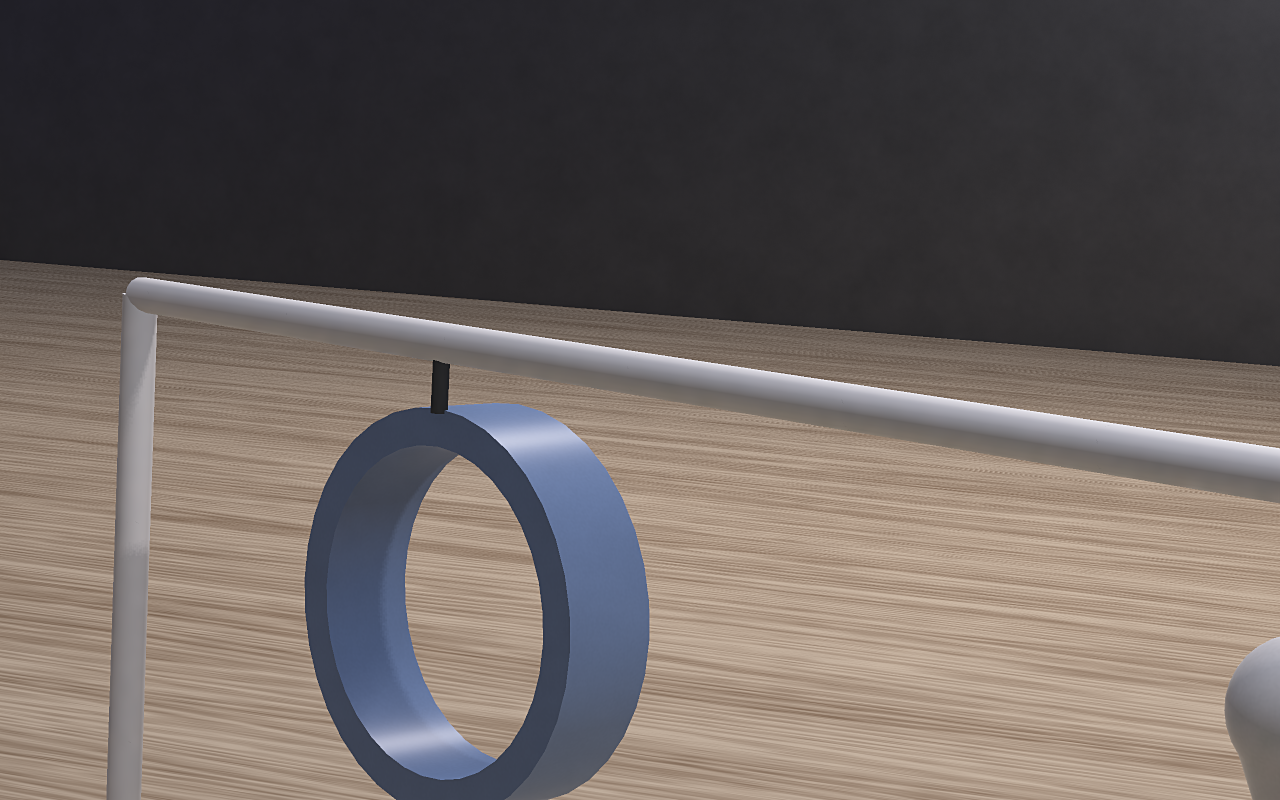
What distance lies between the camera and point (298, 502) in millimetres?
1748

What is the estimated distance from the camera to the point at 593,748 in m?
0.561

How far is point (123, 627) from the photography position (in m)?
0.657

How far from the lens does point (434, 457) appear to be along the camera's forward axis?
59.7cm

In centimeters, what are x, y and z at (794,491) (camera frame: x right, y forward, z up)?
(11.8, 193.0, -7.0)

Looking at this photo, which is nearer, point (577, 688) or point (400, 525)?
point (577, 688)

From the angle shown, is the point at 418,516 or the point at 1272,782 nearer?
the point at 1272,782

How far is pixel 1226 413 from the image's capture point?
266.1 cm

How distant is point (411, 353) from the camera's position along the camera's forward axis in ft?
1.870

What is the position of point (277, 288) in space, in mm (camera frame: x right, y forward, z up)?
(-521, 3637, 160)

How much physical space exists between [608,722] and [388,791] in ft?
0.204

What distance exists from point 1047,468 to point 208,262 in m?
1.927

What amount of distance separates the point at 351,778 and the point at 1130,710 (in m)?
0.416

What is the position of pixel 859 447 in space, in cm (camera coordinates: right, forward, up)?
(19.2, 221.4, -4.2)

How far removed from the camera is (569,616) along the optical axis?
0.541 metres

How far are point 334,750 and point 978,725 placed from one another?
1.028 ft

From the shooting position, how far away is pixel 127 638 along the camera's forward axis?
0.657 metres

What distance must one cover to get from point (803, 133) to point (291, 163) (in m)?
0.780

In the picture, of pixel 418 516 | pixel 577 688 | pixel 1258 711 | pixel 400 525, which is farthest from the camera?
pixel 418 516

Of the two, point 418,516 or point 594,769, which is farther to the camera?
point 418,516

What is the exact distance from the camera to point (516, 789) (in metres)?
0.556

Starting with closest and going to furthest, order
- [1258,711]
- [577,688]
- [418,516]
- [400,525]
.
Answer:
[1258,711]
[577,688]
[400,525]
[418,516]

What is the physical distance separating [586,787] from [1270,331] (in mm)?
2378
